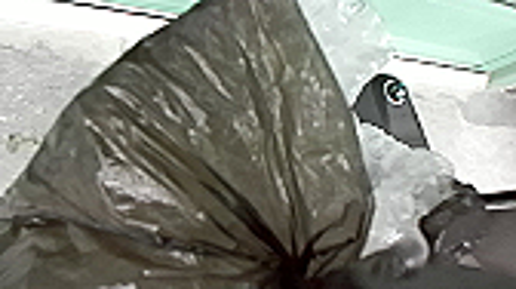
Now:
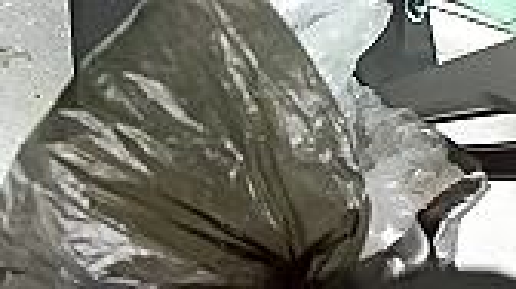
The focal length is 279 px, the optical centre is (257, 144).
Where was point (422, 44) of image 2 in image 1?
[409, 123]
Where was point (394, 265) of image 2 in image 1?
out of view
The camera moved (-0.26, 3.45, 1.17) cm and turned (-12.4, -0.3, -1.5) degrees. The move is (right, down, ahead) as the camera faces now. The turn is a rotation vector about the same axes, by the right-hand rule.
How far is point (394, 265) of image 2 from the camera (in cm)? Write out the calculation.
Same point in image 1: out of view, so can't triangulate
Estimated depth ≈ 12.0 cm
